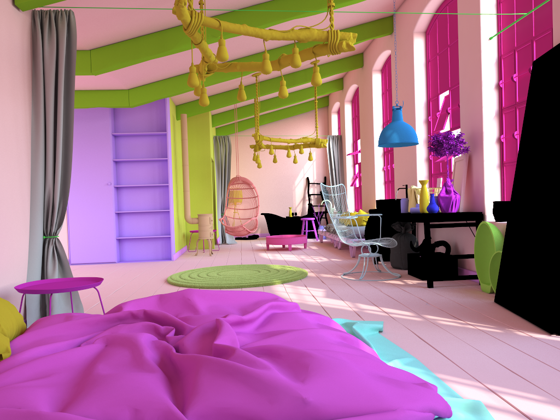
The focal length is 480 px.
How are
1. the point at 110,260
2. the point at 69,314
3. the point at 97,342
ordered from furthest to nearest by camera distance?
the point at 110,260 > the point at 69,314 > the point at 97,342

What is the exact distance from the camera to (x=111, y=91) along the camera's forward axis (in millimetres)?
7919

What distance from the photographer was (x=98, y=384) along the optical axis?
1577 mm

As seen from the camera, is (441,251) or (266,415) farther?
(441,251)

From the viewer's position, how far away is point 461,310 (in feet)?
13.8

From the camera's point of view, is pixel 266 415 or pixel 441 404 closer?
pixel 266 415

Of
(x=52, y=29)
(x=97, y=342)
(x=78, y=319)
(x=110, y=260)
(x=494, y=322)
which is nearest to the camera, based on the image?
(x=97, y=342)

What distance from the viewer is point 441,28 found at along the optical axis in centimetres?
687

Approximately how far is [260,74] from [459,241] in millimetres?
5247

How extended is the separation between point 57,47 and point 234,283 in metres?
3.08

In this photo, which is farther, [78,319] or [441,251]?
[441,251]

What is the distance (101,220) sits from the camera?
871 centimetres

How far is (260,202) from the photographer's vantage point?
1441 centimetres

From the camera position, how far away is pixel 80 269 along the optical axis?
801cm

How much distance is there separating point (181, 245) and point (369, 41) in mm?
5588

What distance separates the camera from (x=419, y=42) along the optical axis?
739 cm

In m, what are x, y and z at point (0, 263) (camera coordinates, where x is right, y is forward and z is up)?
(-2.06, 3.58, -0.35)

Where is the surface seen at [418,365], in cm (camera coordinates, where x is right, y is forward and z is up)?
(82, 285, -88)

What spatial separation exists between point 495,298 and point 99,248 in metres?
6.73

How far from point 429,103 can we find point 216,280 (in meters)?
4.19

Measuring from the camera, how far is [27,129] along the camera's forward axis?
4.13 meters

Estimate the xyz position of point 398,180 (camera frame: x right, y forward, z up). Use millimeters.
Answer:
(2027, 8265, 603)

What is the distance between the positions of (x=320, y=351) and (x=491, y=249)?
3.79m
